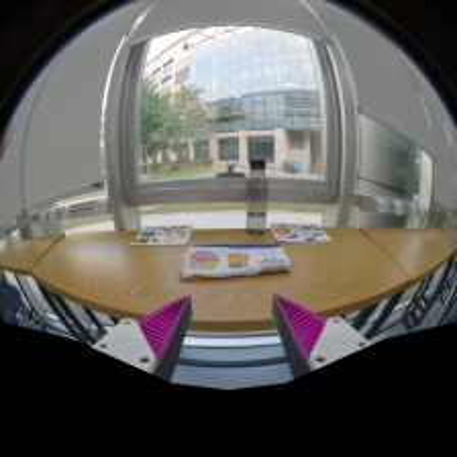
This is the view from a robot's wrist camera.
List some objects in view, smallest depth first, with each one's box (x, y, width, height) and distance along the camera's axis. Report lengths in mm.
sticker sheet: [182, 243, 110, 37], 436 mm
clear water bottle: [247, 159, 22, 76], 541 mm
sticker sheet: [271, 224, 62, 19], 608 mm
sticker sheet: [131, 224, 61, 21], 615 mm

